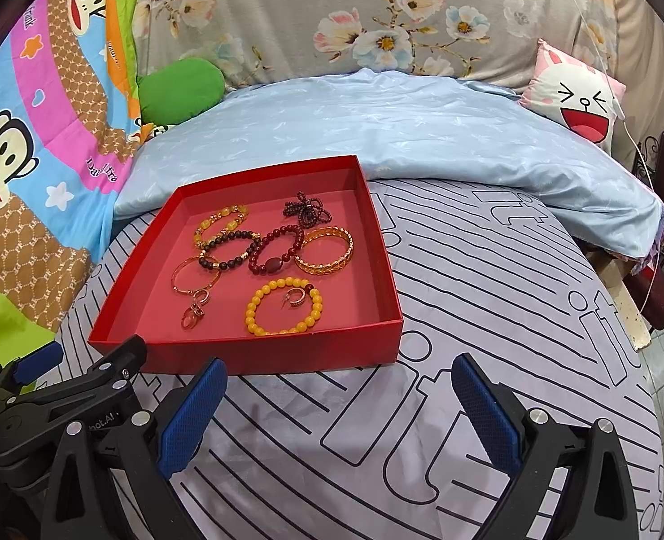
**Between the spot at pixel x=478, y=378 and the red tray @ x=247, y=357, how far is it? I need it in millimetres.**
130 millimetres

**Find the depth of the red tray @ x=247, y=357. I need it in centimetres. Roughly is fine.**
16 centimetres

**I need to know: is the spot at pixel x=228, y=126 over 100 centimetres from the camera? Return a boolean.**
False

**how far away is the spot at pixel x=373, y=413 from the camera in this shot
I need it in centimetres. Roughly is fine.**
16 centimetres

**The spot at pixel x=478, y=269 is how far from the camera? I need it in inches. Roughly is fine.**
9 inches

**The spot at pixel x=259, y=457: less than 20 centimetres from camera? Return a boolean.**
True

